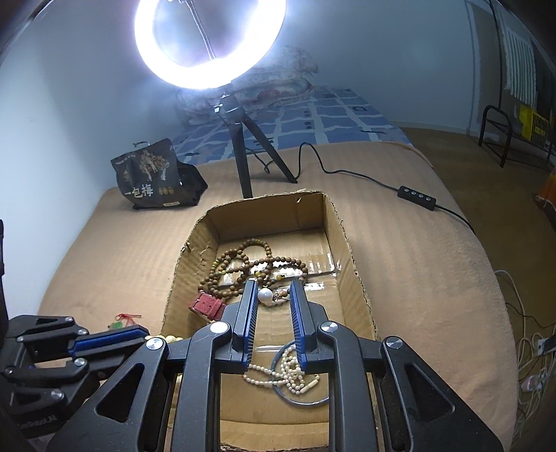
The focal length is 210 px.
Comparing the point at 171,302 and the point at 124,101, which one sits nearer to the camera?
the point at 171,302

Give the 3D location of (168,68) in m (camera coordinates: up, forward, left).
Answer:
(0.261, 0.237, 0.169)

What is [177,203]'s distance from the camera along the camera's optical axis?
0.412 m

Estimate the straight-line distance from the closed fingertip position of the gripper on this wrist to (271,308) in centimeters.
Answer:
10.6

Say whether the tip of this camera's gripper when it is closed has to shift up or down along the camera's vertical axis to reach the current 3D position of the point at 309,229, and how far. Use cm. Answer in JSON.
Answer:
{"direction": "up", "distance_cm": 3.9}

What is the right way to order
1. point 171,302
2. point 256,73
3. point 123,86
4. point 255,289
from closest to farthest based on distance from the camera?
point 255,289
point 171,302
point 123,86
point 256,73

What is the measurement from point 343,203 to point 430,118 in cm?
164.6

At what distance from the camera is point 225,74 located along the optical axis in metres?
0.239

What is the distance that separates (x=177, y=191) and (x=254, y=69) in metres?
0.800

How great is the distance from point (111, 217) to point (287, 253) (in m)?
0.522

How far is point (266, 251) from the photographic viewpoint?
0.889ft

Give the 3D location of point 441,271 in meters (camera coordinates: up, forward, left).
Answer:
(-0.050, 0.202, -0.207)

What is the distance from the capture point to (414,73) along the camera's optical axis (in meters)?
0.963

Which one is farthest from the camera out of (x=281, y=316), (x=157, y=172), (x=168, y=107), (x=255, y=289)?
(x=168, y=107)

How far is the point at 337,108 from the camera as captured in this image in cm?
78.6

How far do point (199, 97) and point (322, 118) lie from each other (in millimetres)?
659

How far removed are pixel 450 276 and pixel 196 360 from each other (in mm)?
278

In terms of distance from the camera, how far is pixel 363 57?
991 mm

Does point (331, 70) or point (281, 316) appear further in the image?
point (331, 70)

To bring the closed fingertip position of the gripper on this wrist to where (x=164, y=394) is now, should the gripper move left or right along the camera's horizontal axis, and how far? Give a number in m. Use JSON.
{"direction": "left", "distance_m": 0.039}

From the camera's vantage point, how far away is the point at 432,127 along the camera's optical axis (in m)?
1.218

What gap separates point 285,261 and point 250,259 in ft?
0.159

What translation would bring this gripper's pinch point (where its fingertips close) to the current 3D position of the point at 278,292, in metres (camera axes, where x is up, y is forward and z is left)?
(-0.032, 0.103, -0.004)

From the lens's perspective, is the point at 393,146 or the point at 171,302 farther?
the point at 393,146

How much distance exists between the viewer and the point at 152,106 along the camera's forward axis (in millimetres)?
784

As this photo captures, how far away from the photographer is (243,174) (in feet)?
1.091

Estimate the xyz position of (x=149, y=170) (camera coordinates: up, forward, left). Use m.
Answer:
(0.129, 0.383, 0.263)
